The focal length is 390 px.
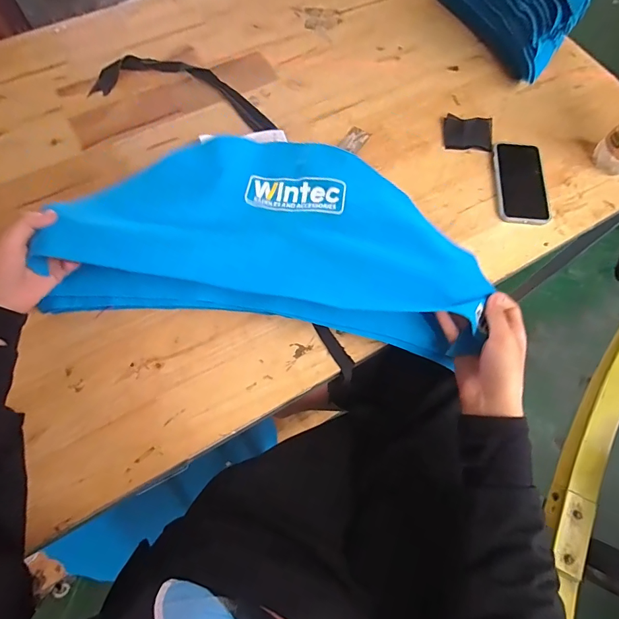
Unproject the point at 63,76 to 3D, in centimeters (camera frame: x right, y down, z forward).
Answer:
(-40.9, -38.7, 64.3)

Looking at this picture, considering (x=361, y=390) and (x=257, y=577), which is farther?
(x=361, y=390)

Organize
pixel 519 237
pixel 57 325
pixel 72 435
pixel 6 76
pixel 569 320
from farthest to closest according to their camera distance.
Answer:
pixel 569 320, pixel 6 76, pixel 519 237, pixel 57 325, pixel 72 435

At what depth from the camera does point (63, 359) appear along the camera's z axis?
1.552 feet

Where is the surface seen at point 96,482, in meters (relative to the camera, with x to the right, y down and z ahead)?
(-0.235, 0.190, 0.427)

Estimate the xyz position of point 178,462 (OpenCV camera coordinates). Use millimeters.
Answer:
(-148, 173, 438)

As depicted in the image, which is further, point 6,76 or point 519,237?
point 6,76

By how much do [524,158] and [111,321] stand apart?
2.142 feet

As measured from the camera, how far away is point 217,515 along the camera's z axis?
18.70 inches

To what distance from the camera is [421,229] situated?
46.1 centimetres

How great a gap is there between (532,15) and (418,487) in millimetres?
718

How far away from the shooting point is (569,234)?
1.871 feet

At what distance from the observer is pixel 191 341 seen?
1.614 feet

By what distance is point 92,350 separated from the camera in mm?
483

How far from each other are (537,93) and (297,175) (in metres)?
0.490

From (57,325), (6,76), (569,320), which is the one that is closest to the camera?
(57,325)

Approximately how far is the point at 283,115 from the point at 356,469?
1.805ft

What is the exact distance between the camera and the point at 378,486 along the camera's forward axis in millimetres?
465

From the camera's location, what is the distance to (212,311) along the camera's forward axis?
51.3 cm

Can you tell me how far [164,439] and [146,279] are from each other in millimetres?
192

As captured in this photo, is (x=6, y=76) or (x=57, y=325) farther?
(x=6, y=76)

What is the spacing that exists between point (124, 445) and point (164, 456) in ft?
0.160

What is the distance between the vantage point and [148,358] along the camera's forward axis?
1.580 feet
